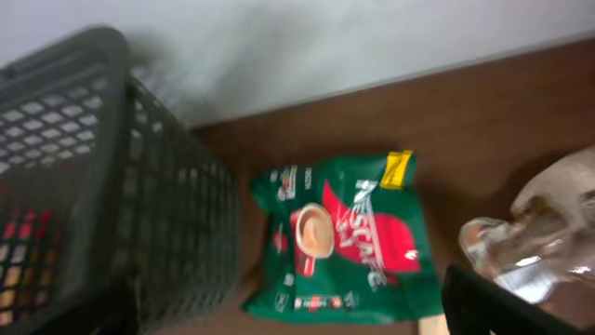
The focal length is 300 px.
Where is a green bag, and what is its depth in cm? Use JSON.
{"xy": [350, 274], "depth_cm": 32.4}
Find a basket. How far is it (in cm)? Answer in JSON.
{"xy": [118, 191], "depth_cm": 22.7}
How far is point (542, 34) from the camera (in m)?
0.391
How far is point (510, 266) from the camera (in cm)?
29.0
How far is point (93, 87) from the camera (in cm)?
33.7
